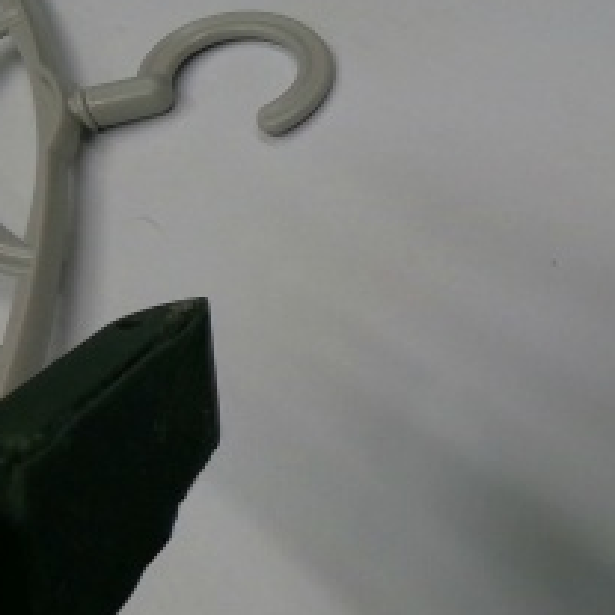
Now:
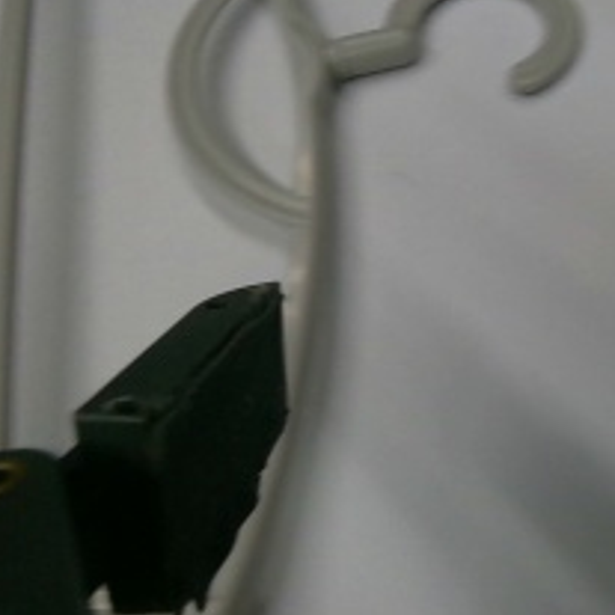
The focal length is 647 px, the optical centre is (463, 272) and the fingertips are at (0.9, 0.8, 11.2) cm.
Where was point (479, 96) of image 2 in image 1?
[232, 139]
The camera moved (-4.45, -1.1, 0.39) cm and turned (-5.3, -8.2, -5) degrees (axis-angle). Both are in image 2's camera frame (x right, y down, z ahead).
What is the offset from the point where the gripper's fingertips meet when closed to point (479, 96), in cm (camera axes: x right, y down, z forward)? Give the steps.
Same point in image 1: (232, 139)
Lens distortion: small
With the camera's turn undone = (232, 139) rotated by (5.3, 8.2, 5) degrees = (342, 66)
Shift in x = 342 - 479 = -137 px
Pixels from centre = 342 - 463 = -121 px
Depth = (focal length × move right - pixels from centre × move ahead) / shift = (647 × (-4.45) - (-121) × 0.39) / (-137) = (-2879.15 - (-47.19)) / (-137) = -2831.96 / (-137) = 20.7 cm
Right of the camera = (x - centre x) × depth / focal length = (479 - 463) × 20.7 / 647 = 0.5 cm
Down from the camera = (y - centre y) × depth / focal length = (96 - 272) × 20.7 / 647 = -5.6 cm
From the fingertips = (right, down, depth) - fingertips = (0.5, -5.6, 20.7) - (0.9, 0.8, 11.2) = (-0.4, -6.4, 9.5) cm
Between the fingers? no
